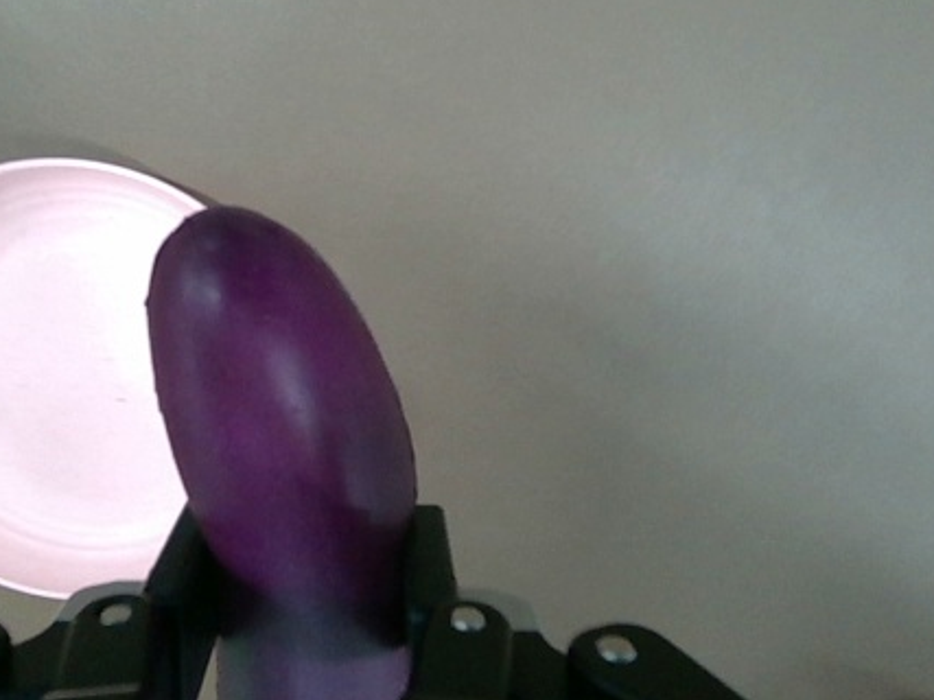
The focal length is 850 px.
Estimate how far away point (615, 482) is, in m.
0.40
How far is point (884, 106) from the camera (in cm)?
36.4
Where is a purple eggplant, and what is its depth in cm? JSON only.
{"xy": [278, 397], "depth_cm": 12.3}
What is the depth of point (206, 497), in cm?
13.3
